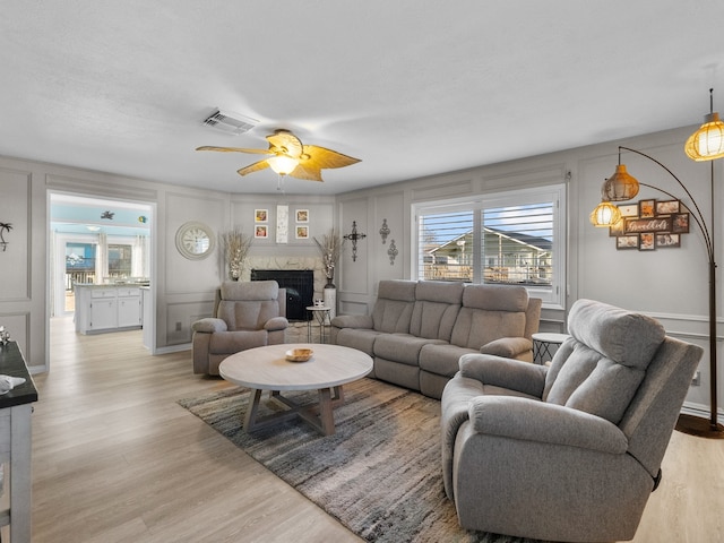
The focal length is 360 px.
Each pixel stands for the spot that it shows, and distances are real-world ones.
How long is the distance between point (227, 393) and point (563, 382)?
297cm

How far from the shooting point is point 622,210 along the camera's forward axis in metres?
3.36

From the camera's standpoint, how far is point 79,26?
1780 millimetres

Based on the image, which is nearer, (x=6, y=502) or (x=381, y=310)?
(x=6, y=502)

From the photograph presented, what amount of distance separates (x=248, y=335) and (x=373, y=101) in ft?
9.35

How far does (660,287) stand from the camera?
10.4ft

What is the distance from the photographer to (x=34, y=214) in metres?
4.18

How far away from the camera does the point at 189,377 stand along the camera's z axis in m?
4.09

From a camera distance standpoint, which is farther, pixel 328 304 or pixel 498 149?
pixel 328 304

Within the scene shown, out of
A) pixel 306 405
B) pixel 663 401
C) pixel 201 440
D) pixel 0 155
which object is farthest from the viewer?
pixel 0 155

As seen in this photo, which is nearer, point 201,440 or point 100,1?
point 100,1

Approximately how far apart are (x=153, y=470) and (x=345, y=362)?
1.44 m

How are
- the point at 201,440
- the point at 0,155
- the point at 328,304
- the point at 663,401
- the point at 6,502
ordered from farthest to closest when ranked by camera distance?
1. the point at 328,304
2. the point at 0,155
3. the point at 201,440
4. the point at 6,502
5. the point at 663,401

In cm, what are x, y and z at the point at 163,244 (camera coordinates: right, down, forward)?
(-286, -38, 516)

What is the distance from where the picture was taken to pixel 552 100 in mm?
2580

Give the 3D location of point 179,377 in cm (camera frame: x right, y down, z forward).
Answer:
(-208, 120, 408)

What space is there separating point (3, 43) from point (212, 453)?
266 centimetres

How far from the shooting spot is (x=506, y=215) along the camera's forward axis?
4.16 m

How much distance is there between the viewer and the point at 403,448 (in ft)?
8.18

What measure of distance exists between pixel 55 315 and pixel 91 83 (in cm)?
854

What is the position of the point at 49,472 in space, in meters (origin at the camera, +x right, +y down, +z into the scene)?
(-1.91, 1.22, 2.19)

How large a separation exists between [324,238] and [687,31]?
479 cm

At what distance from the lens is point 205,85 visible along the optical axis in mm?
2354
